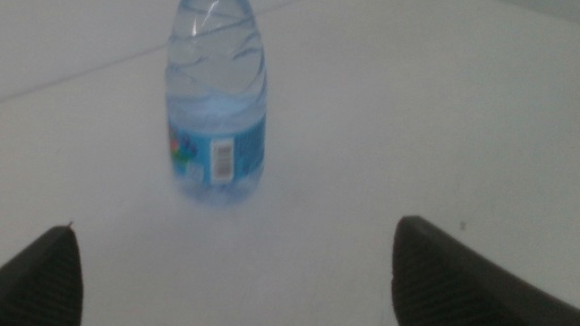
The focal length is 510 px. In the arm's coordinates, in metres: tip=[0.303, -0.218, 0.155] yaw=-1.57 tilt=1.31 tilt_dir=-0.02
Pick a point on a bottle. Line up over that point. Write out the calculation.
Bottle: pixel (218, 95)
Going straight down, the gripper lands: below the picture
Gap right in the picture ≈ 0.000 m
Gap up in the picture ≈ 0.168 m
Picture right, in the arm's axes = (cos(yaw), sin(yaw)) = (cos(-1.57), sin(-1.57)) = (0.001, -1.000)
Picture up, in the arm's axes = (-sin(yaw), cos(yaw)) = (1.000, 0.001)
Move = gap right × picture right + gap up × picture up = 0.000 × (0.001, -1.000) + 0.168 × (1.000, 0.001) = (0.168, 0.000) m
Target = tip + move = (0.303, -0.218) + (0.168, 0.000) = (0.471, -0.218) m
Distance to move = √(0.168² + 0.000²) = 0.168 m
Lined up before moving (within 0.02 m)? 0.168 ≥ 0.02, so no
